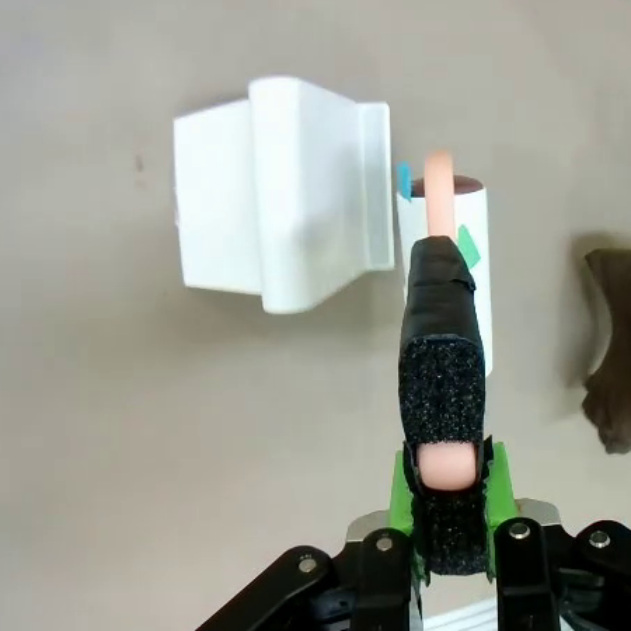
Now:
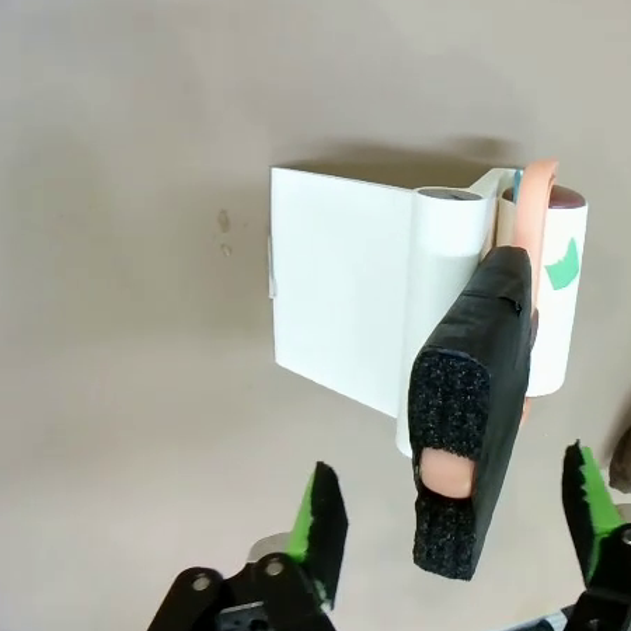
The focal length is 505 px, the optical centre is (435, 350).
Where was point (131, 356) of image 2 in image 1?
[68, 286]
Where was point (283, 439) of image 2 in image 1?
[199, 362]
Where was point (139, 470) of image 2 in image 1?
[76, 399]
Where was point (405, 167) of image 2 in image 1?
hidden
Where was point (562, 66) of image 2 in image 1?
[404, 23]
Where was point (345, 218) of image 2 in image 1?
[220, 136]
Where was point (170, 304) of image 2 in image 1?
[99, 237]
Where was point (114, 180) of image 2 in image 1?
[59, 141]
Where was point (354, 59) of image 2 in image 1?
[231, 37]
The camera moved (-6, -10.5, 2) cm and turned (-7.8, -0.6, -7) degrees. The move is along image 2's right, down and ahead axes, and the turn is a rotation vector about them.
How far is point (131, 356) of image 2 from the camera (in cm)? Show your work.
Same point in image 1: (68, 286)
Lens distortion: too large to triangulate
Depth by eye ≈ 23.1 cm
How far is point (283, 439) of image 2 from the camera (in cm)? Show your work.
Same point in image 1: (199, 362)
Lens distortion: too large to triangulate
Depth by eye ≈ 28.8 cm
